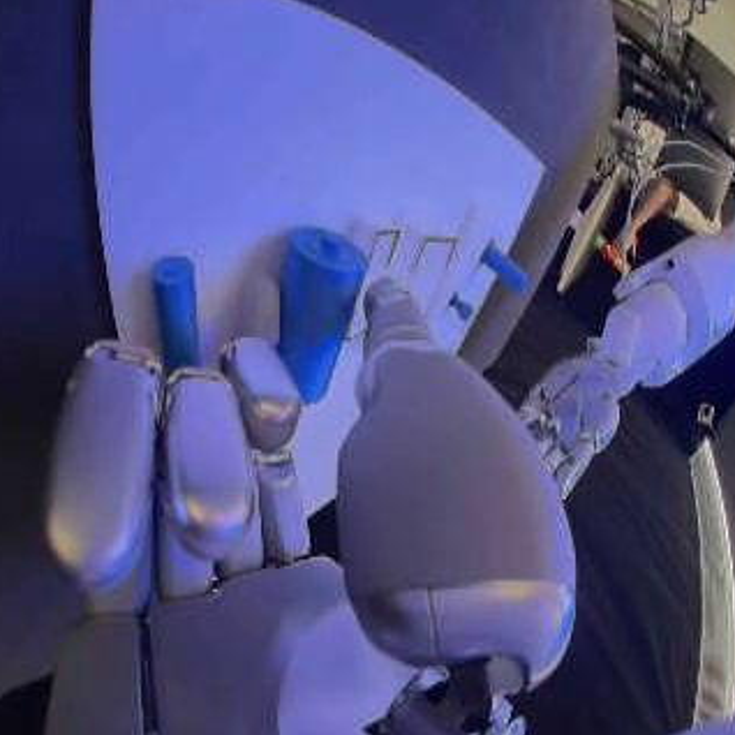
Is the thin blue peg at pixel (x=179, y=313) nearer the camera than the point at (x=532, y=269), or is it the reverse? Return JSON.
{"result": "thin blue peg at pixel (x=179, y=313)"}

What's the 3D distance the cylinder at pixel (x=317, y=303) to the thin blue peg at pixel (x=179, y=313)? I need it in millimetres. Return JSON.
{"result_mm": 52}

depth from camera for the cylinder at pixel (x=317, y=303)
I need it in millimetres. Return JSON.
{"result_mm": 118}

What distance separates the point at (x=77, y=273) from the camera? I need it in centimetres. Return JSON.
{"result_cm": 6.7}

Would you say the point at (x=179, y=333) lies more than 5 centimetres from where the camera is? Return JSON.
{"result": true}

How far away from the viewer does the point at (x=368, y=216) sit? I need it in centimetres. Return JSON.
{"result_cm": 14.9}

